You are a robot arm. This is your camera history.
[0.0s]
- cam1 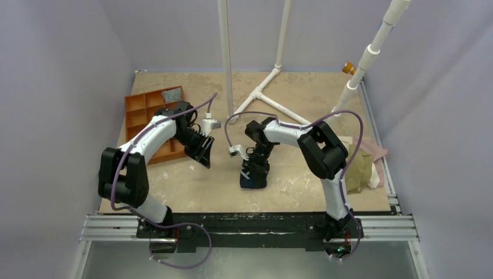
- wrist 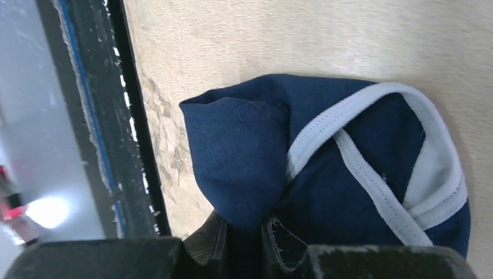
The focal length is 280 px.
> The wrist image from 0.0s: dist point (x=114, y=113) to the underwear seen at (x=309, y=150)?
0.175 metres
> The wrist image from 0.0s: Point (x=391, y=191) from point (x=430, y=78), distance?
0.041 metres
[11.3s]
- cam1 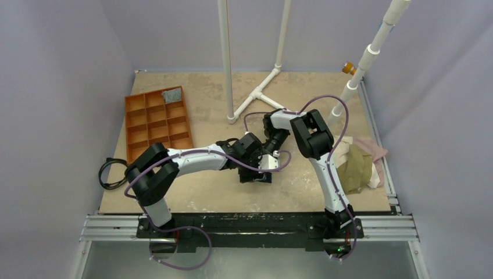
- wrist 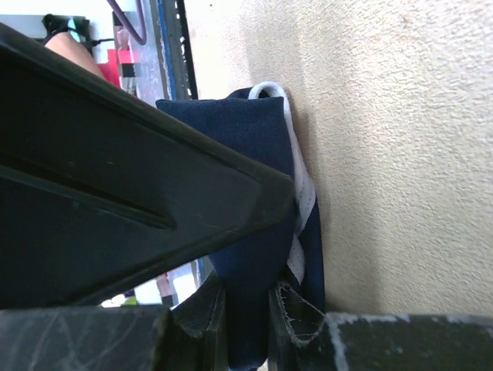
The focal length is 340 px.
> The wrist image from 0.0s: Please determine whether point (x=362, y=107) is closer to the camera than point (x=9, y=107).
Yes
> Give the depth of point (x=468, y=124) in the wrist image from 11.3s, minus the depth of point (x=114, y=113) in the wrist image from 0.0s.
-0.165 metres
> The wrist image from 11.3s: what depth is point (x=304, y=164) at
0.113 metres
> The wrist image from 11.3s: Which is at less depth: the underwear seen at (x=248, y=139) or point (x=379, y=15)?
Point (x=379, y=15)
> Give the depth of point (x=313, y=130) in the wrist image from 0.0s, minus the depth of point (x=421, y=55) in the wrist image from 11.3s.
0.039 metres
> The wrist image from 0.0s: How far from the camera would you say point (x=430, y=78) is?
0.089 metres
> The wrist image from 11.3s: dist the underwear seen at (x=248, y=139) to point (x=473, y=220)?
0.064 metres
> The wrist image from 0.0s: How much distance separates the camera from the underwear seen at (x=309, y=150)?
0.109 metres
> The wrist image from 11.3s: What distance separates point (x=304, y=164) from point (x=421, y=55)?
0.053 metres
